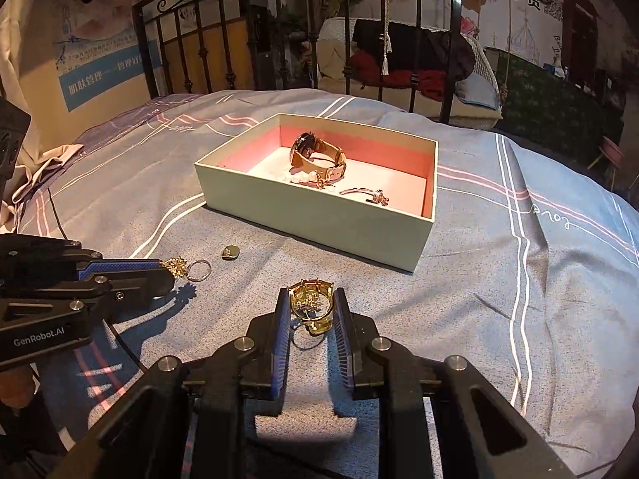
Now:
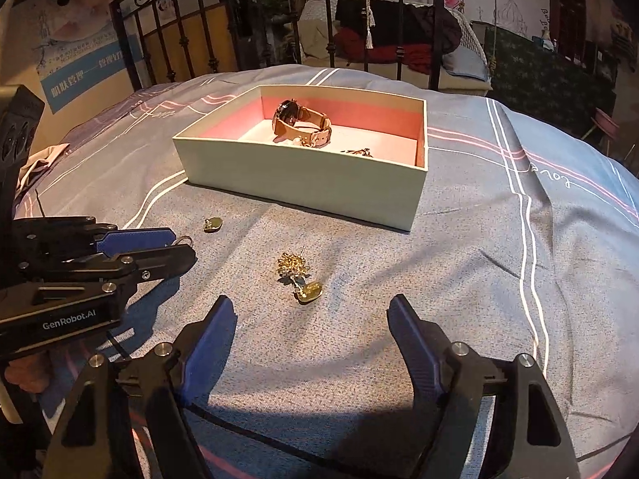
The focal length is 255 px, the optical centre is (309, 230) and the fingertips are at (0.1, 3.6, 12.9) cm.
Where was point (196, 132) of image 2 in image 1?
[217, 159]
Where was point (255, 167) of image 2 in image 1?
[274, 203]
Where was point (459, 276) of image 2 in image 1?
[453, 318]
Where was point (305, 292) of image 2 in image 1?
[316, 325]
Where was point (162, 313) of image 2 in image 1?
[181, 334]
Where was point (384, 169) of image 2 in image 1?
[393, 218]
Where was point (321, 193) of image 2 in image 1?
[335, 233]
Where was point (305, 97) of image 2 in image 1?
[322, 130]
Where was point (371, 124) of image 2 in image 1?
[384, 160]
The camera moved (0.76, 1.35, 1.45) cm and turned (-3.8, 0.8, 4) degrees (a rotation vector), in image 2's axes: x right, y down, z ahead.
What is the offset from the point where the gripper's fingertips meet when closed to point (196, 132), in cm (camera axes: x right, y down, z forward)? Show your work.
Same point in image 1: (217, 159)
Lens distortion: too large to triangulate
Depth ≈ 20.8 cm
Right of the camera ≈ -10.5 cm
Down from the camera ≈ -9.1 cm
Offset = (right, down, depth) - fingertips = (-10.5, -9.1, 20.8) - (0.1, 3.6, 12.9) = (-10.6, -12.7, 7.9) cm
Would closing now pinch that exact spot? no
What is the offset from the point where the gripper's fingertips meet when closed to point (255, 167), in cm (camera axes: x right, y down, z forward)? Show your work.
Same point in image 1: (274, 203)
Lens distortion: too large to triangulate
Depth ≈ 17.2 cm
Right of the camera ≈ -3.8 cm
Down from the camera ≈ -4.4 cm
Offset = (right, down, depth) - fingertips = (-3.8, -4.4, 17.2) - (0.1, 3.6, 12.9) = (-3.9, -8.0, 4.3) cm
Would closing now pinch that exact spot? no
